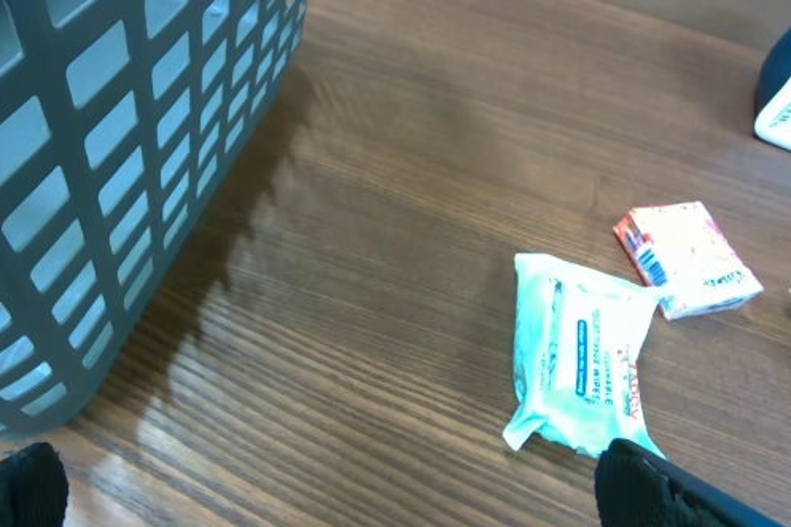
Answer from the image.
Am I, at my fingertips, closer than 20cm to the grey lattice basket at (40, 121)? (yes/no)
Yes
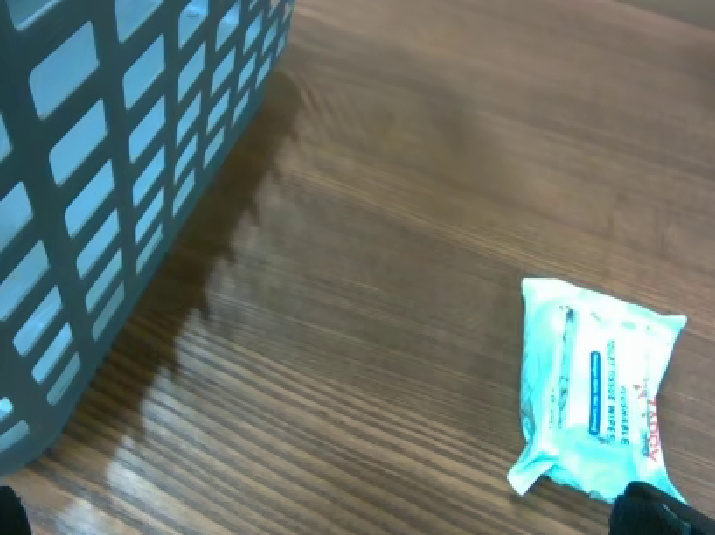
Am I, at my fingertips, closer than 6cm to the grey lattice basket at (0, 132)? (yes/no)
No
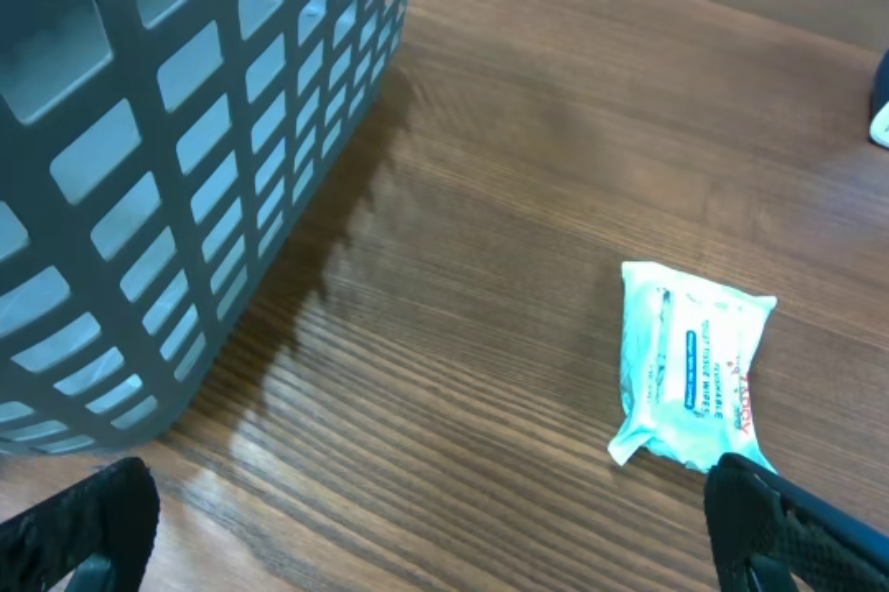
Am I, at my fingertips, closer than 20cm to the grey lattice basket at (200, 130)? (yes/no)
Yes
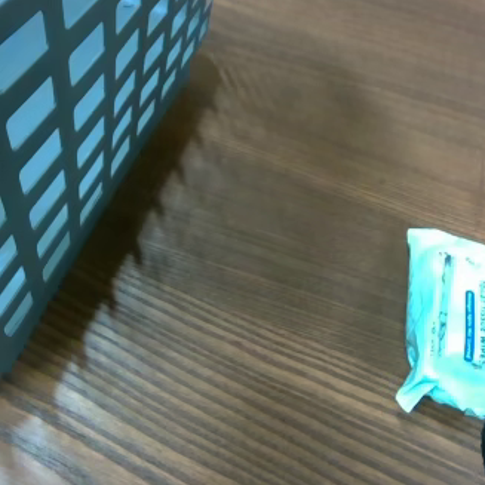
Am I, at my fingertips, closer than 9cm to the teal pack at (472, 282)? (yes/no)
No
